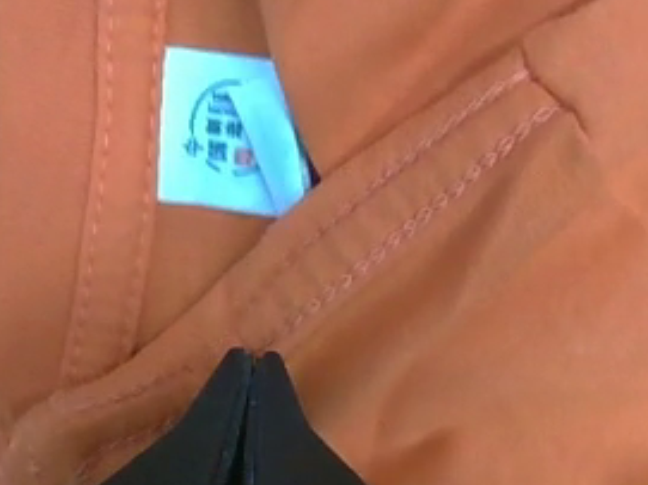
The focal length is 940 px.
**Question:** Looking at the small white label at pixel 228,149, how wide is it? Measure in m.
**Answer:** 0.023 metres.

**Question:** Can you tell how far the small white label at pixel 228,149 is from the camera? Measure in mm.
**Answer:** 157 millimetres.

